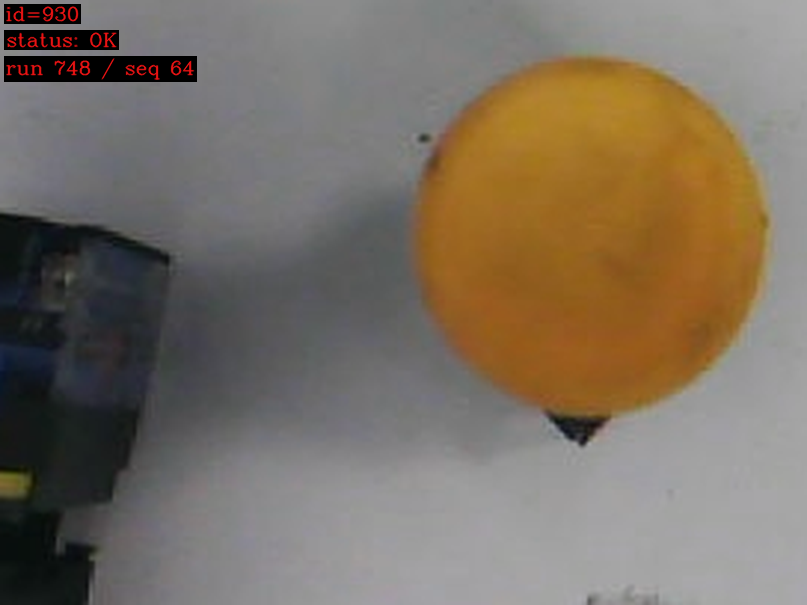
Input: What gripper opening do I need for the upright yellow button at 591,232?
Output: The breadth of the upright yellow button at 591,232 is about 0.038 metres.
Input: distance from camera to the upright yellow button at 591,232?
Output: From the lens, the upright yellow button at 591,232 is about 0.153 metres away.
